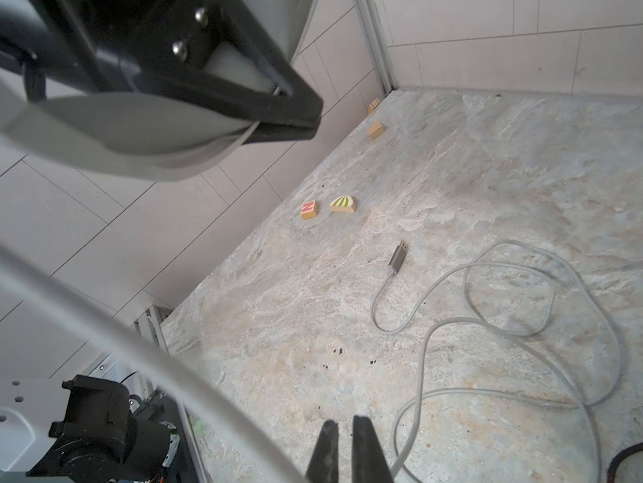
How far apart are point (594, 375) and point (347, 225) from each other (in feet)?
1.189

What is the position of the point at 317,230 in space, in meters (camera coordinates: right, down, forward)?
(-0.005, -0.015, 0.541)

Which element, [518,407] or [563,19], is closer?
[518,407]

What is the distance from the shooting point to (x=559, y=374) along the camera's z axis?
9.60 inches

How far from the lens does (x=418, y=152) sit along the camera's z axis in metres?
0.536

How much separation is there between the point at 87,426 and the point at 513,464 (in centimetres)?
40.3

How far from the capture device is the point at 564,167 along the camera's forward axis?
1.217ft

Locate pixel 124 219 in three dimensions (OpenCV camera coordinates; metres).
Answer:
(-0.355, -0.035, 0.577)

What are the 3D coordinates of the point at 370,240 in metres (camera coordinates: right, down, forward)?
(0.078, 0.001, 0.462)

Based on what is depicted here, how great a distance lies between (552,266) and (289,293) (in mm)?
355

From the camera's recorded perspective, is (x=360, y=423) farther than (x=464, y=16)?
No

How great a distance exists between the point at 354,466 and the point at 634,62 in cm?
59.5

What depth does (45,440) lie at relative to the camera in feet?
0.908

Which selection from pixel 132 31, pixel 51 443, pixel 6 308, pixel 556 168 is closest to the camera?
pixel 132 31

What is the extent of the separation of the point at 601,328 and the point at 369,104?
0.630m

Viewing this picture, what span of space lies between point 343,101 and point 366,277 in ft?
1.546

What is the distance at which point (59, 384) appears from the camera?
12.33 inches

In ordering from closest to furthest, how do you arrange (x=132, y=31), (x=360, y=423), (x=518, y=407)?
(x=360, y=423) < (x=132, y=31) < (x=518, y=407)

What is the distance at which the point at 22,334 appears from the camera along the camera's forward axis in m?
0.554

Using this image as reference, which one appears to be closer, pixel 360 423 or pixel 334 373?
pixel 360 423

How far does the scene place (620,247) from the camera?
28.3 centimetres

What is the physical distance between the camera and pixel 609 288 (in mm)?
265

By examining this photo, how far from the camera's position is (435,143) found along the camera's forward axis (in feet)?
1.739
